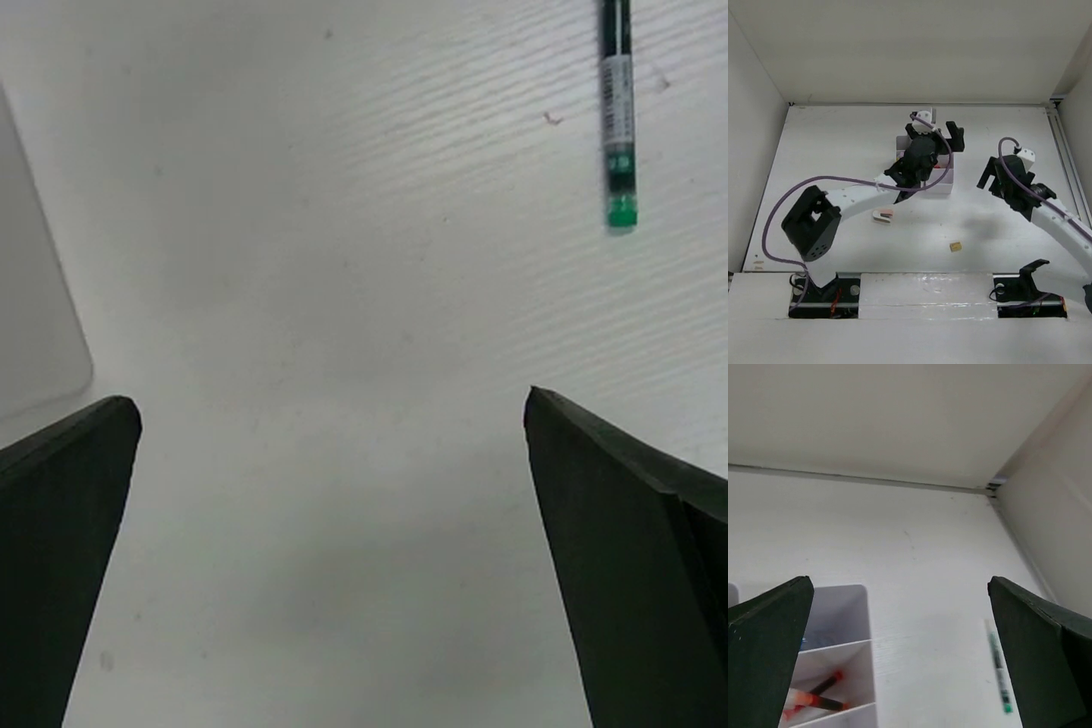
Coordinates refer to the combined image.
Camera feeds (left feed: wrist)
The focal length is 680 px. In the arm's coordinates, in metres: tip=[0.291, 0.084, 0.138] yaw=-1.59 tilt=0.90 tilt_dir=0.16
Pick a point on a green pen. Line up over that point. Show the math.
Green pen: pixel (618, 76)
Going straight down, the gripper lands at: (408, 371)
Offset right in the picture ≈ 0.077 m
Offset up in the picture ≈ 0.102 m
Picture right, in the arm's axes = (cos(yaw), sin(yaw)) = (cos(-1.59), sin(-1.59)) = (-0.019, -1.000)
Picture up, in the arm's axes = (-sin(yaw), cos(yaw)) = (1.000, -0.019)
Move = offset right · picture right + offset up · picture up = 0.077 · (-0.019, -1.000) + 0.102 · (1.000, -0.019) = (0.101, -0.079) m
Target = tip + move = (0.291, 0.084) + (0.101, -0.079) = (0.392, 0.005) m
Distance to move = √(0.101² + (-0.079)²) = 0.128 m
Already lined up (within 0.02 m)? 0.128 ≥ 0.02, so no
